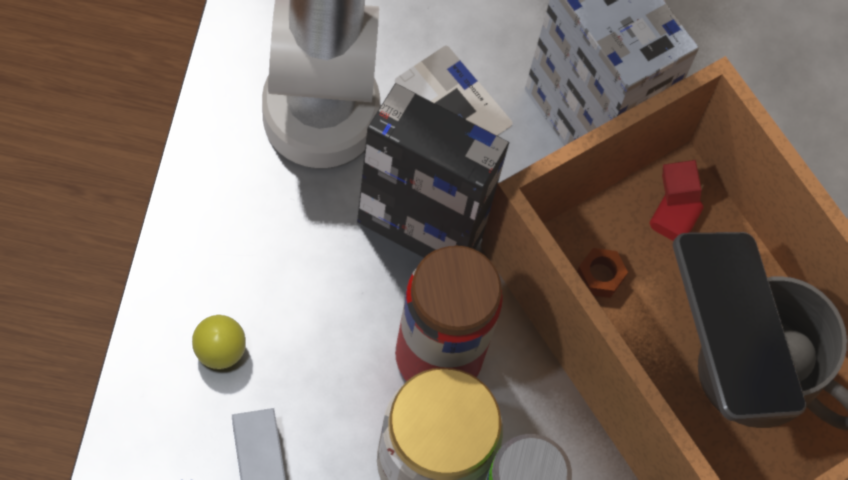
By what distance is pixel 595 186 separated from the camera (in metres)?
1.421

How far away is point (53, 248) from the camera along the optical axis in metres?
2.361

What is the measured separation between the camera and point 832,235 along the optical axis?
1.328 metres

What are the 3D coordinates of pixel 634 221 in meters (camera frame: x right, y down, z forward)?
(0.162, -0.014, 1.435)

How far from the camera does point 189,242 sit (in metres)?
1.404

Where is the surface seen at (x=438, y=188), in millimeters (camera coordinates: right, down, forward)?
(10, -36, 1289)

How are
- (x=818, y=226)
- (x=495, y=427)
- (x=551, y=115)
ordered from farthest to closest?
(x=551, y=115), (x=818, y=226), (x=495, y=427)

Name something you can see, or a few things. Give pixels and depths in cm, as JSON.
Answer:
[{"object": "charger", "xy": [675, 218], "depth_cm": 141.7}, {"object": "ball", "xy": [218, 341], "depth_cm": 133.7}]

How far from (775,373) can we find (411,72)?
38.2 centimetres

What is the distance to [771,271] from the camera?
1428 mm

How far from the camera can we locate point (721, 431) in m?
1.378

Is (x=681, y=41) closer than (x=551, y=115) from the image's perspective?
Yes

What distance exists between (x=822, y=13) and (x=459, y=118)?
15.93 inches

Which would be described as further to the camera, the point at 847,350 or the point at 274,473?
the point at 847,350

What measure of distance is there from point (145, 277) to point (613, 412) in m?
0.361

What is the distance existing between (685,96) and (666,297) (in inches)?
6.32

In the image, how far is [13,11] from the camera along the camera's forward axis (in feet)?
8.135

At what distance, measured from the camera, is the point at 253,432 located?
132.5 centimetres
